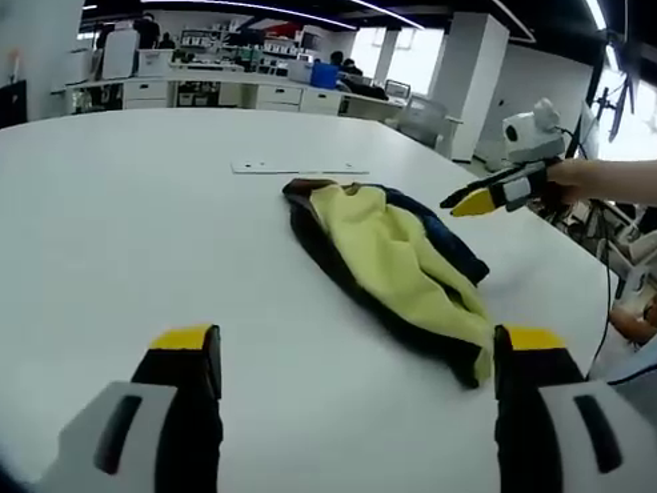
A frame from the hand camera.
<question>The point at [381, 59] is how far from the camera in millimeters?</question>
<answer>5312 millimetres.</answer>
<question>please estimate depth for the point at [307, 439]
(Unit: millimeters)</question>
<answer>164 millimetres.</answer>
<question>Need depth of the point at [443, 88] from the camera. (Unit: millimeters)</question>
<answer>3713 millimetres.</answer>
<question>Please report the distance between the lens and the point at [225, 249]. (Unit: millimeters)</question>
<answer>312 millimetres.</answer>
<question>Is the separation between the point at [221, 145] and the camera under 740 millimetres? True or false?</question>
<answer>True.</answer>
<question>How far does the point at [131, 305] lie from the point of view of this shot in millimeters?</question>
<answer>214 millimetres.</answer>
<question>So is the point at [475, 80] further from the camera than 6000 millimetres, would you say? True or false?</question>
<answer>False.</answer>
